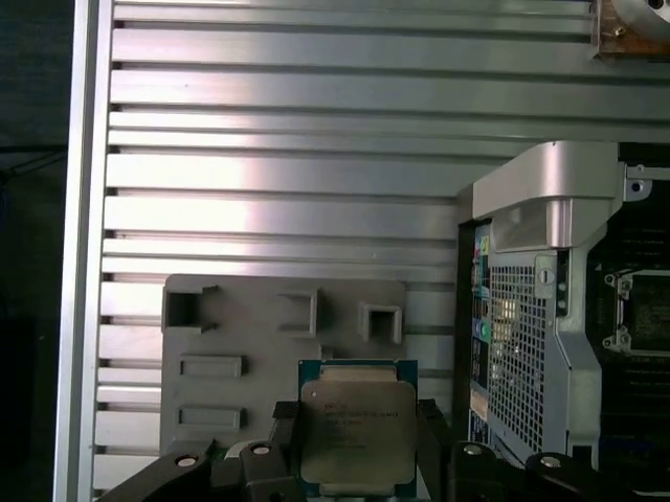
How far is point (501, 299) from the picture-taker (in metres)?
0.303

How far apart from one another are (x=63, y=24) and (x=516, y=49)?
1.432 meters

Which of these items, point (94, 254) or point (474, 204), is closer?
point (474, 204)

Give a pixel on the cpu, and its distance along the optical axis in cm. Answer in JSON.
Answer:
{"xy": [356, 431], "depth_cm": 15.1}

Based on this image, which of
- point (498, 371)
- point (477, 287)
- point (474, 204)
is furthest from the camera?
point (477, 287)

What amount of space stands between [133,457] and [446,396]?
293mm

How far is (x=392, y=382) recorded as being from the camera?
5.99 inches

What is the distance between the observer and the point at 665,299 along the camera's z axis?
0.359 m

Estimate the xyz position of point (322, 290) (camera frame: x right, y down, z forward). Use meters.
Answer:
(-0.009, 0.032, 0.378)

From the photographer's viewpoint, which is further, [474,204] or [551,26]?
[551,26]

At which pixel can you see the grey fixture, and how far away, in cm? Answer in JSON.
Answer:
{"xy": [241, 335], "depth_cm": 37.5}

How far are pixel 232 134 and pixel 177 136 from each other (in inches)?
2.06

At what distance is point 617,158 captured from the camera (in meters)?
0.213

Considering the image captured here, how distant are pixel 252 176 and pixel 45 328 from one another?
3.889 feet

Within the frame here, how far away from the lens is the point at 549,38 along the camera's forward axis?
1.283ft

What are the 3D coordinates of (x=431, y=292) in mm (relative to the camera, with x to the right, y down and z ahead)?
(91, 34, 383)

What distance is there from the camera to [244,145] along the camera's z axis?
387mm

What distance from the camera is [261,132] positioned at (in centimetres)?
38.8

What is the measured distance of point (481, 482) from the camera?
3.73 inches
